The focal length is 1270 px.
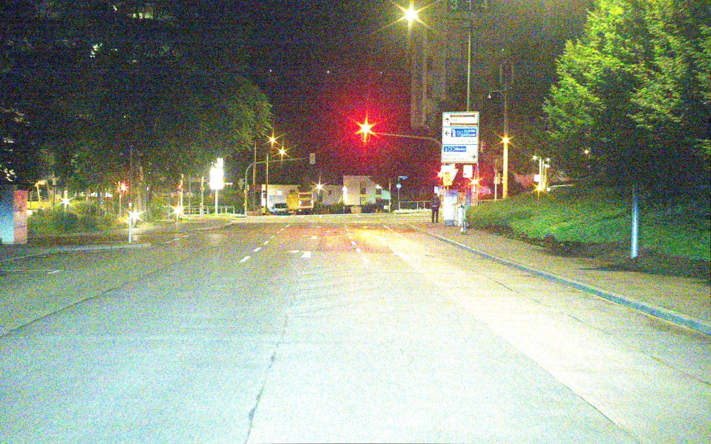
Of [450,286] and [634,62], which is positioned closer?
[450,286]

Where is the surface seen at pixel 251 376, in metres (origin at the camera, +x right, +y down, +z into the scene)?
(-0.86, 1.33, 10.74)

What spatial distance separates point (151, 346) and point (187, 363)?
1.34 metres

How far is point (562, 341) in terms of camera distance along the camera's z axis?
1380cm

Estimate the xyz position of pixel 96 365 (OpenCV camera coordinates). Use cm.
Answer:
(-227, 130, 1118)

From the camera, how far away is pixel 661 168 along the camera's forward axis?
27.2m

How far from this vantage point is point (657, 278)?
23923 mm

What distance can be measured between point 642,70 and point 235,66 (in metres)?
39.0

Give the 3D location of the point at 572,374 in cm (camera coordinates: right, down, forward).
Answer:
(194, 138, 1121)

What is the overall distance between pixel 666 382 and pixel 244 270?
15.0 m

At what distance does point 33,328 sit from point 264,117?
155 feet

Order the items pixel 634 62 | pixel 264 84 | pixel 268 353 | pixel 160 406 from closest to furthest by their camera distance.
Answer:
pixel 160 406
pixel 268 353
pixel 634 62
pixel 264 84

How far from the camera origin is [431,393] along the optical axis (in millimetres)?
9824

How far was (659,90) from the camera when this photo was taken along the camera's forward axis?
80.4 ft

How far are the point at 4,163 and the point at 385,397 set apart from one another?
1082 inches

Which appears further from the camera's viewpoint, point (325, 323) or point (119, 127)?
point (119, 127)

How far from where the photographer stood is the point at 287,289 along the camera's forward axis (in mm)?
20225

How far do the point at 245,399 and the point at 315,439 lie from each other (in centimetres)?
155

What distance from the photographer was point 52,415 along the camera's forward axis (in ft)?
28.2

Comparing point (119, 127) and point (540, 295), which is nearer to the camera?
point (540, 295)

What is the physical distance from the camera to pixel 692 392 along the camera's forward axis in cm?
1035

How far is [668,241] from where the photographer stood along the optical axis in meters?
30.4

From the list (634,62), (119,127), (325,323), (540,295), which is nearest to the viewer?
(325,323)
